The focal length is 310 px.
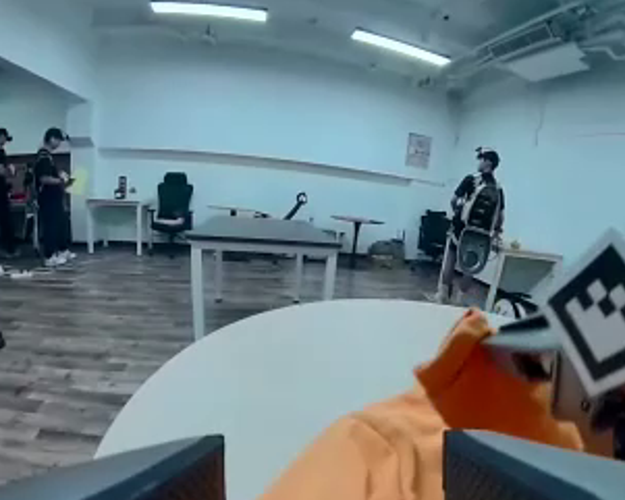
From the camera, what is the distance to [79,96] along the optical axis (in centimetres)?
353.2

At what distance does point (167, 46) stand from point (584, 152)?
547.1 centimetres

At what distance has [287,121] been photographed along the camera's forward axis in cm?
452.7

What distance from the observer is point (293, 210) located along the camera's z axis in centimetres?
438.6

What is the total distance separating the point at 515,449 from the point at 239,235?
1.64 metres

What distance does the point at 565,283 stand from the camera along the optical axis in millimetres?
132

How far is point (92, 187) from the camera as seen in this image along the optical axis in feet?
13.60

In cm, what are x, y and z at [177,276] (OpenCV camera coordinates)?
(-147.5, 27.7, 329.6)

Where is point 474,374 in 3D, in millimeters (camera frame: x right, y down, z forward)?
(143, 109, 243)

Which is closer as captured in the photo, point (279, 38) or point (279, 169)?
point (279, 38)

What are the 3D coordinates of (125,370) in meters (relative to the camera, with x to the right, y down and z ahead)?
(-1.031, 0.635, 1.509)

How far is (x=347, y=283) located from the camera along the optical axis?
377.3 cm

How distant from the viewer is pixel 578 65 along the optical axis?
242.1 centimetres

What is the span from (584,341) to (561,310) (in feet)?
0.07

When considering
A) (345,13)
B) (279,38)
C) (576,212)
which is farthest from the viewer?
(279,38)

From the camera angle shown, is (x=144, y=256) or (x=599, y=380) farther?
(x=144, y=256)

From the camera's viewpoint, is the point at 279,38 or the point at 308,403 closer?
the point at 308,403

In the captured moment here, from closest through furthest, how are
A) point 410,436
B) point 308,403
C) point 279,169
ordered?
point 410,436
point 308,403
point 279,169

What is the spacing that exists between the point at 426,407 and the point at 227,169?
182.94 inches

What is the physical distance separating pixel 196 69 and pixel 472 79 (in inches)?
164.93

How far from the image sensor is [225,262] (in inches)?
164.13

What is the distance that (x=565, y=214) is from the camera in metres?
2.89

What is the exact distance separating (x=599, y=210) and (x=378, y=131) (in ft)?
10.75
